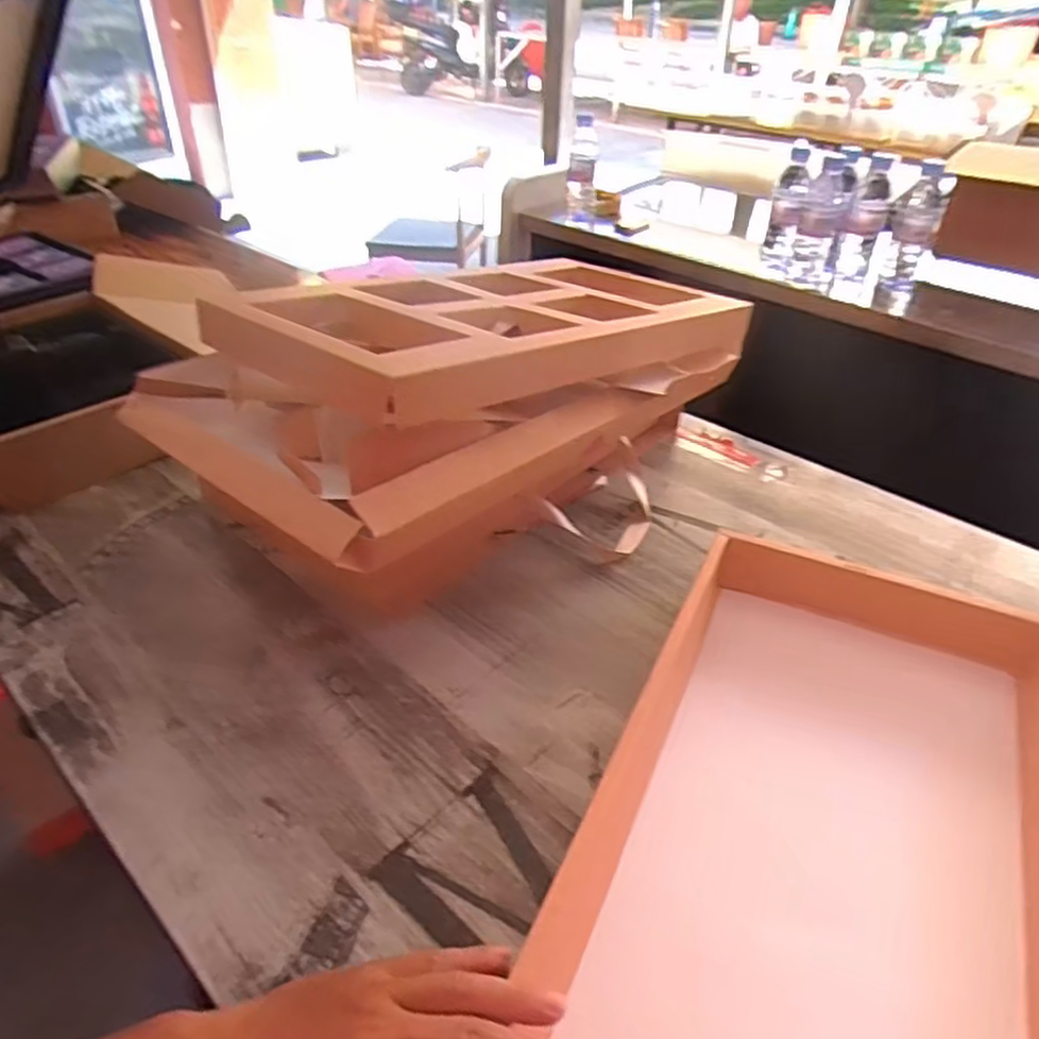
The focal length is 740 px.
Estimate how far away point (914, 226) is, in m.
1.114
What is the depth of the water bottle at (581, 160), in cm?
140.3
